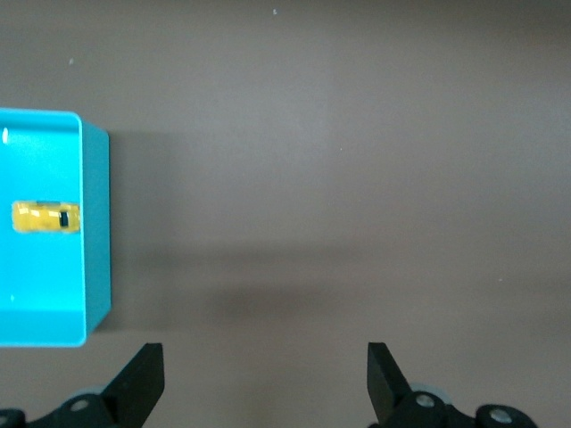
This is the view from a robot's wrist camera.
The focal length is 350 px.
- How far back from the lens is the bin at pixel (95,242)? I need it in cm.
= 50.0
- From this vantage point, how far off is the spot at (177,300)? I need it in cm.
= 57.7
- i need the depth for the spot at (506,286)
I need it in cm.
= 61.4
